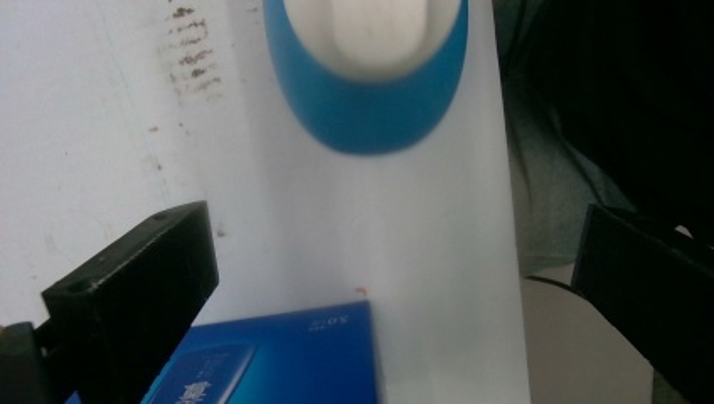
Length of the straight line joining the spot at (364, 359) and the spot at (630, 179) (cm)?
32.1 cm
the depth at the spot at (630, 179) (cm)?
36.6 cm
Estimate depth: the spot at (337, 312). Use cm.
32.6 cm
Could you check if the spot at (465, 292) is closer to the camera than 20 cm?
No
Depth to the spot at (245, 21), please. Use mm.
284 mm
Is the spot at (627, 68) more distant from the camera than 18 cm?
Yes
